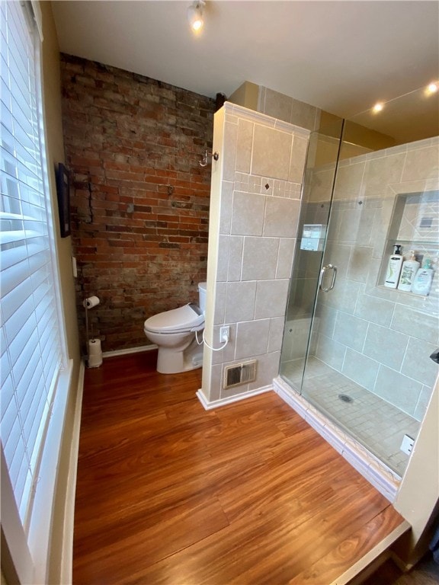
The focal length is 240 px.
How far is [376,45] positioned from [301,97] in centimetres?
65

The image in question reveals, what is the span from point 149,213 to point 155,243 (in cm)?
28

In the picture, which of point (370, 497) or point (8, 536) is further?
point (370, 497)

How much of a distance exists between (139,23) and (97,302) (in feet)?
6.34

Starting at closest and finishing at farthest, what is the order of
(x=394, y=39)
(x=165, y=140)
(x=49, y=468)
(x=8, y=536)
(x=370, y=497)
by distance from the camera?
(x=8, y=536) < (x=49, y=468) < (x=370, y=497) < (x=394, y=39) < (x=165, y=140)

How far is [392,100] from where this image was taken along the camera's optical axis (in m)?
1.89

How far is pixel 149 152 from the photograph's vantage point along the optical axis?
2113 mm

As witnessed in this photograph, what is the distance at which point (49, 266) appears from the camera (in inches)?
46.8

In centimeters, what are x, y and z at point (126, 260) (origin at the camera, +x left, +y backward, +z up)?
(87, -222, 30)

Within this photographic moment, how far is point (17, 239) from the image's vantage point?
0.72 meters

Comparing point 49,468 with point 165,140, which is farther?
point 165,140

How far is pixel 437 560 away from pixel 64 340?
202cm

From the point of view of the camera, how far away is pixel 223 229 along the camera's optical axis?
4.70ft

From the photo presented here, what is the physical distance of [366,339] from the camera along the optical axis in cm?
201

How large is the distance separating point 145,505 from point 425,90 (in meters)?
3.17

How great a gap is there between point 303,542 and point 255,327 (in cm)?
109

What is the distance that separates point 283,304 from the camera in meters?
1.80

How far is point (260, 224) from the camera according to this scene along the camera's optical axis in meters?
1.53

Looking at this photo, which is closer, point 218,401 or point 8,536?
point 8,536

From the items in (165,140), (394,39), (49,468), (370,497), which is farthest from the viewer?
(165,140)

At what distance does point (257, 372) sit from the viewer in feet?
6.03

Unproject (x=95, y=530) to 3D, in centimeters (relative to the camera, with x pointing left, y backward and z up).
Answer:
(52, -100, -100)

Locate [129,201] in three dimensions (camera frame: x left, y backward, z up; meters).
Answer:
(0.81, -2.13, 0.82)
